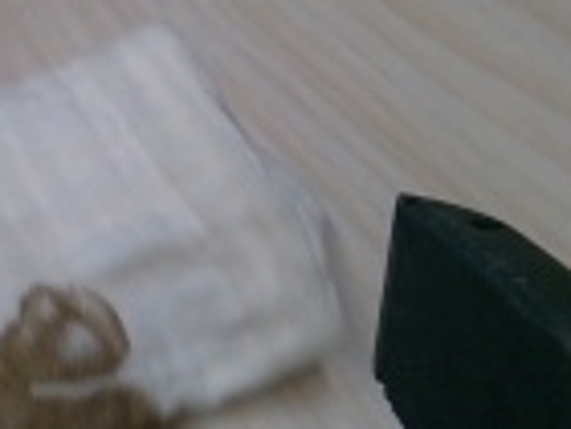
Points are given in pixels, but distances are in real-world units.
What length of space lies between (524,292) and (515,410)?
10mm

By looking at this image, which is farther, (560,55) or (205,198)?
(560,55)

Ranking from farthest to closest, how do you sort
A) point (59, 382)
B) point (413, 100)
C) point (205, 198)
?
point (413, 100) → point (205, 198) → point (59, 382)

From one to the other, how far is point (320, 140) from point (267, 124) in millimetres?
12

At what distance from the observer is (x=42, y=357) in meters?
0.157

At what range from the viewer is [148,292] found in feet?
0.555

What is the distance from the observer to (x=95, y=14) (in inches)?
8.11

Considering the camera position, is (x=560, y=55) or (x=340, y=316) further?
(x=560, y=55)

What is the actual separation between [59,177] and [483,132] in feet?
0.294

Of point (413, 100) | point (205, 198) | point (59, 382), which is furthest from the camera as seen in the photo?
point (413, 100)

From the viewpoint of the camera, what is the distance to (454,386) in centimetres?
9.2

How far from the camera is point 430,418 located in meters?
0.096

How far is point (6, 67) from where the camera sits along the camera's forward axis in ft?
0.636

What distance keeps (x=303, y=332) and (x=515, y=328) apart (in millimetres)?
89

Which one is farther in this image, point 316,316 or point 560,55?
point 560,55

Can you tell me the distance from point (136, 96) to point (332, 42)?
4.7cm

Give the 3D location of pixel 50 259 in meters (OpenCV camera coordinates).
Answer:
(-0.045, 0.009, 0.169)

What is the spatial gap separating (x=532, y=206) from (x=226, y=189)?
0.060 metres

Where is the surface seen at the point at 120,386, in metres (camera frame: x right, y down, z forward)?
(-0.029, 0.031, 0.158)

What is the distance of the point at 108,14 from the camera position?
207 mm

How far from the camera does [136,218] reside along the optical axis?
0.581ft

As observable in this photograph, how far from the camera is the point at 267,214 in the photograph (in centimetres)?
18.3

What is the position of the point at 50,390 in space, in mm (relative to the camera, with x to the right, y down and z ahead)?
(-41, 31, 154)
